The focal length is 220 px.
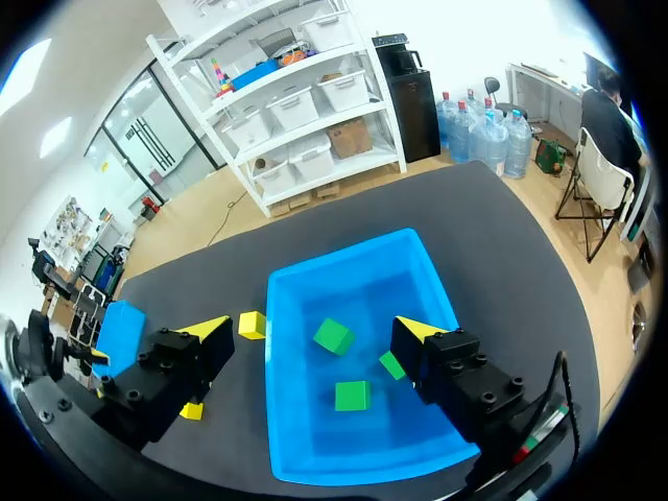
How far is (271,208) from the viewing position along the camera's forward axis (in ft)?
5.78

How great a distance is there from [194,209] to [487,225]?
3090 millimetres

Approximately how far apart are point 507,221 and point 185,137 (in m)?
3.94

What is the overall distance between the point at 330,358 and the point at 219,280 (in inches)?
10.70

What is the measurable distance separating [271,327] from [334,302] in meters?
0.09

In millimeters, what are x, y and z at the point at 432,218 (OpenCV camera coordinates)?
(166, -37, 296)

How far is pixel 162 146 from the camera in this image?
2811 mm

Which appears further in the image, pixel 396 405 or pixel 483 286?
pixel 483 286

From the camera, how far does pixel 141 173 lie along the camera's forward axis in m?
3.07

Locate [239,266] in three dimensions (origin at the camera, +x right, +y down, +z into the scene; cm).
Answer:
(-15.3, 4.4, 39.6)

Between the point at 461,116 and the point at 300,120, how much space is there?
105.7 cm

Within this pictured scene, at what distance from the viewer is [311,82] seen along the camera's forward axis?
1364mm

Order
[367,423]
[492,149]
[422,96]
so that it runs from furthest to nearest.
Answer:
[422,96], [492,149], [367,423]

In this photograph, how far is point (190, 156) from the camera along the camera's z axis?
10.006 ft

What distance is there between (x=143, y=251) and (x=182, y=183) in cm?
144.1

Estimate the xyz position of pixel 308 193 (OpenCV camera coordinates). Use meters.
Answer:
(-0.094, -0.386, 1.680)

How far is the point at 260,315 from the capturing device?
281 millimetres

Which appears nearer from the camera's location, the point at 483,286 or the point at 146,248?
the point at 483,286

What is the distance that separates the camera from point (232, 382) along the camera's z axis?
25.1 cm

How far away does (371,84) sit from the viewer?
1206 millimetres

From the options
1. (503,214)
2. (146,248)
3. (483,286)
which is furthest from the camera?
(146,248)

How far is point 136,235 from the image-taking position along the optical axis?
3.45 meters

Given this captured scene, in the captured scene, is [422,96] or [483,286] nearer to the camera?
[483,286]
